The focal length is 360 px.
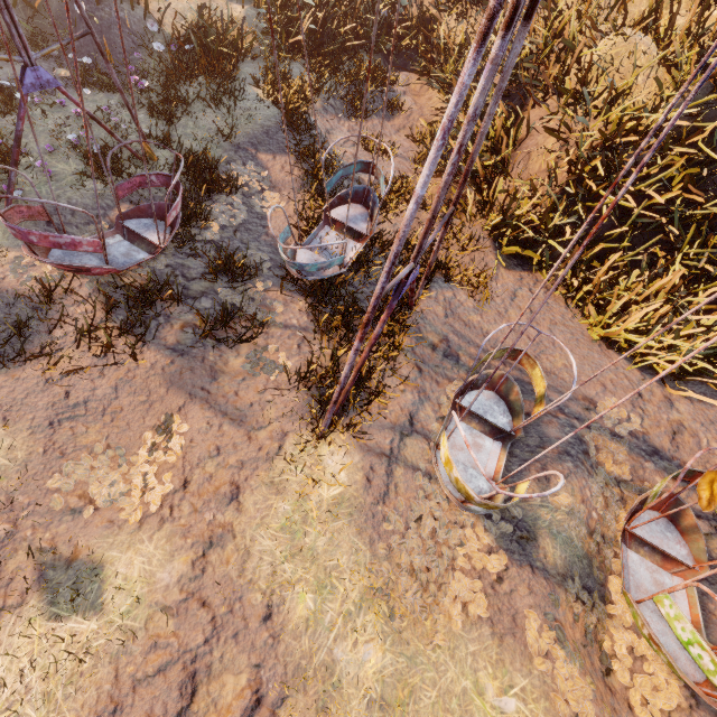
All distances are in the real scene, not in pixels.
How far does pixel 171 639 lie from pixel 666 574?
5.56m

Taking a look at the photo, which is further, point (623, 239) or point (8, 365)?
point (623, 239)

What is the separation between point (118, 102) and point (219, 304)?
20.4 feet

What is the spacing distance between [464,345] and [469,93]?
7.86 m

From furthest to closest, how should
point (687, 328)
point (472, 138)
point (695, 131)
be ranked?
point (472, 138)
point (695, 131)
point (687, 328)

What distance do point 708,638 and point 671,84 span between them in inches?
366

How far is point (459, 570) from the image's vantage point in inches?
169

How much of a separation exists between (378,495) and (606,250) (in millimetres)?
7504

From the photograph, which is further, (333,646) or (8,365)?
(8,365)

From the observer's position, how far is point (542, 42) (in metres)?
8.52

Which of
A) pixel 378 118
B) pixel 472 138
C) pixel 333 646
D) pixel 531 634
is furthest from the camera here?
pixel 378 118

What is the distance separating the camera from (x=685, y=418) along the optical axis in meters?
6.00

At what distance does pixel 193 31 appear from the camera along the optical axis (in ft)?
29.9

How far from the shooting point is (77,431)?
429 cm

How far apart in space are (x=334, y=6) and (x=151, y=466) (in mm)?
15830

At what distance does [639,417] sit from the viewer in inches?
231

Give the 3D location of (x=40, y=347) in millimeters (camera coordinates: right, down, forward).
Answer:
(-4021, -135, 4539)

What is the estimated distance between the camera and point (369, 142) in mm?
9930

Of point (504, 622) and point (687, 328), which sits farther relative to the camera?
point (687, 328)

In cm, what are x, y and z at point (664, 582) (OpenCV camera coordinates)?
(368, 268, 430)

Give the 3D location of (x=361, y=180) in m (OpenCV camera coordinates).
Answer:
(0.07, -4.31, 8.70)

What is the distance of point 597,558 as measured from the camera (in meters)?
4.87

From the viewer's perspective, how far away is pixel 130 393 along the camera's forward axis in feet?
15.6
